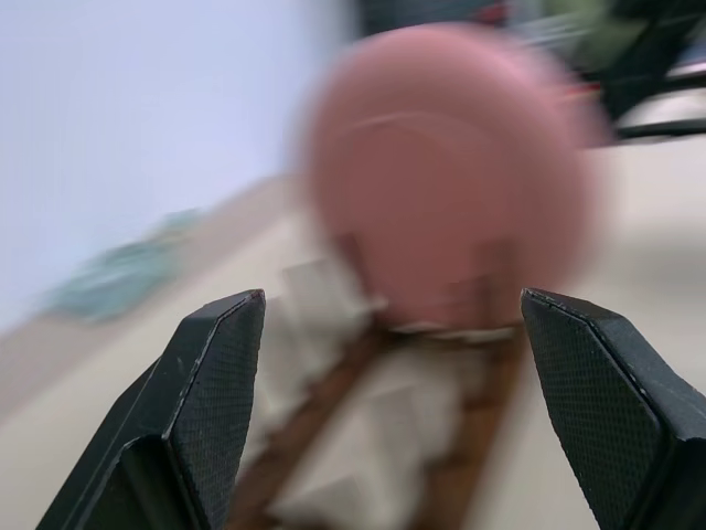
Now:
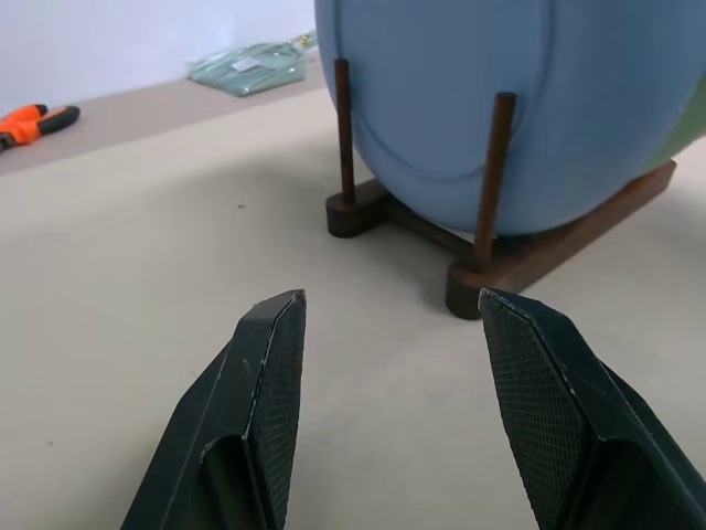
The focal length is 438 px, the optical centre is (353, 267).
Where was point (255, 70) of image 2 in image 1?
[125, 281]
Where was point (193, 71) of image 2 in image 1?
[62, 297]
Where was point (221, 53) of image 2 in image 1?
[86, 269]
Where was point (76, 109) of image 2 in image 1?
out of view
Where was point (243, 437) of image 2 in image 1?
on the gripper
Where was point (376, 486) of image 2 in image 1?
out of view
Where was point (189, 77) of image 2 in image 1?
[58, 307]
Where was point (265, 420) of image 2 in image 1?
on the gripper
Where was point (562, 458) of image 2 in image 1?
on the gripper
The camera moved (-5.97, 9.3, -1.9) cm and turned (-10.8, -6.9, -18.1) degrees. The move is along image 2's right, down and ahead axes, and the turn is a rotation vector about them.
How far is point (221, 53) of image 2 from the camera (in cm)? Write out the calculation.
In image 1: (86, 269)
Lens distortion: small
Corrected for the turn = (86, 269) rotated by (10.8, 6.9, 18.1) degrees = (170, 116)
Shift in y = 116 - 53 = 63 px
Pixels from centre = 116 - 267 = -151 px
Depth = (focal length * move down - pixels from centre * move ahead) / shift = (438 * 9.3 - (-151) * (-1.9)) / 63 = (4073.4 - 286.9) / 63 = 3786.5 / 63 = 60.1 cm
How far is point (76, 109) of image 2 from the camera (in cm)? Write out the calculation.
In image 1: out of view, so can't triangulate
Depth by eye ~ 45.6 cm
